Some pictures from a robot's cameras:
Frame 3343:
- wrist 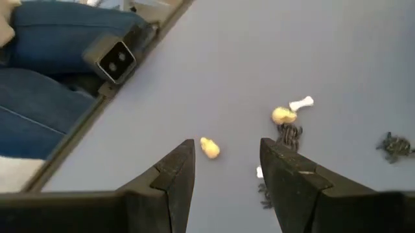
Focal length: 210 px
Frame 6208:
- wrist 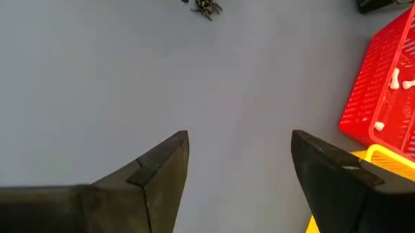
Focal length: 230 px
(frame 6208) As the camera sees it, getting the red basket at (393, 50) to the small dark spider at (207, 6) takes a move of 176 millimeters left, 50 millimeters up and 20 millimeters forward.
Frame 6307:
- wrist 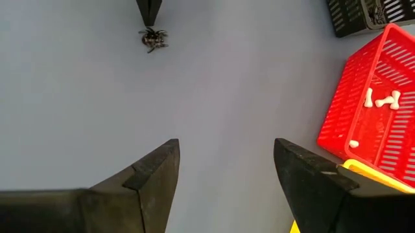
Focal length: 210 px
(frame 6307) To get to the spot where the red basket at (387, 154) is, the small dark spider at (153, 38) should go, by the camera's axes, 279 millimeters right, 131 millimeters down and 31 millimeters forward.
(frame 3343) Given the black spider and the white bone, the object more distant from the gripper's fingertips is the black spider.
